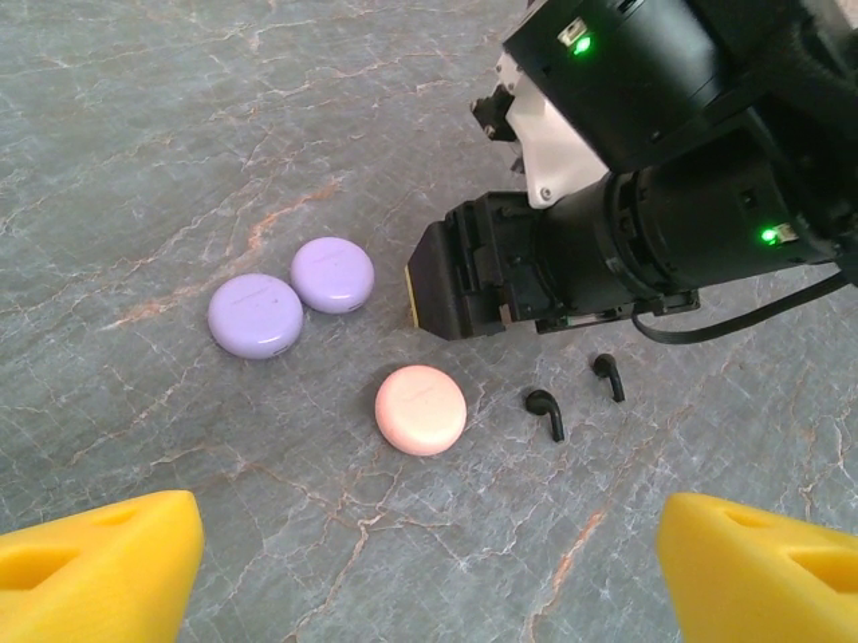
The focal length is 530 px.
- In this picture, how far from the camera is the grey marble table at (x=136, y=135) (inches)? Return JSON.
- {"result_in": 13.5}
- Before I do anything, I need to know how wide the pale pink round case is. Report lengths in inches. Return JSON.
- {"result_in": 1.9}
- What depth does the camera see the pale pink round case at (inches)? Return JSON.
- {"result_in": 10.8}
